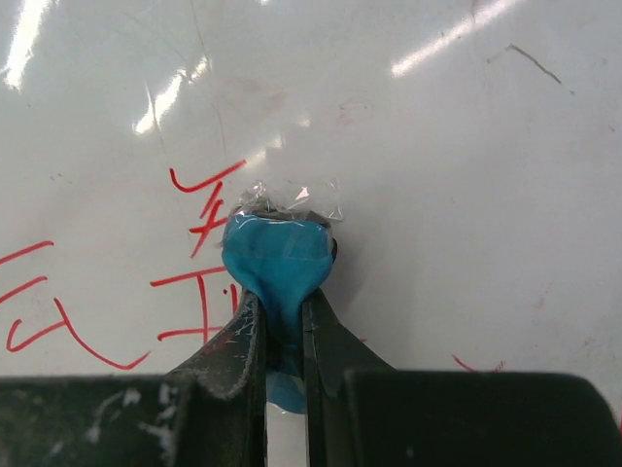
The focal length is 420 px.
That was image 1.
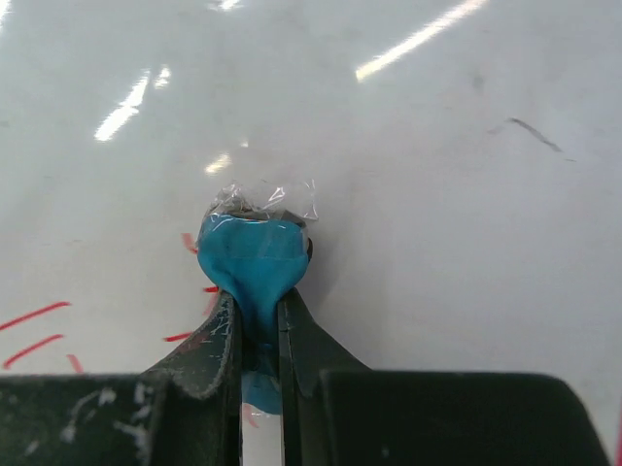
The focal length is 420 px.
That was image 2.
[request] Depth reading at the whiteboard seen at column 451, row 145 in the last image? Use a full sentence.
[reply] Along the camera's viewing axis, the whiteboard seen at column 451, row 145 in the last image is 129 millimeters out.
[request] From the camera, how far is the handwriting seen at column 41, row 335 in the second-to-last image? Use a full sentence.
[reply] The z-distance from the camera to the handwriting seen at column 41, row 335 in the second-to-last image is 171 millimeters.
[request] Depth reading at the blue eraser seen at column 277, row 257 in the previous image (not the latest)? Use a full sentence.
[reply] The distance between the lens and the blue eraser seen at column 277, row 257 in the previous image (not the latest) is 119 millimeters.
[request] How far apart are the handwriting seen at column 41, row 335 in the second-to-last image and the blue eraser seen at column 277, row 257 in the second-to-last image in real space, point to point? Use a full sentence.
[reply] The blue eraser seen at column 277, row 257 in the second-to-last image lies at a distance from the handwriting seen at column 41, row 335 in the second-to-last image of about 120 millimeters.
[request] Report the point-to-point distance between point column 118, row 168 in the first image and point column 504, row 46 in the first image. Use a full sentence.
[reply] From point column 118, row 168 in the first image to point column 504, row 46 in the first image it is 126 millimeters.
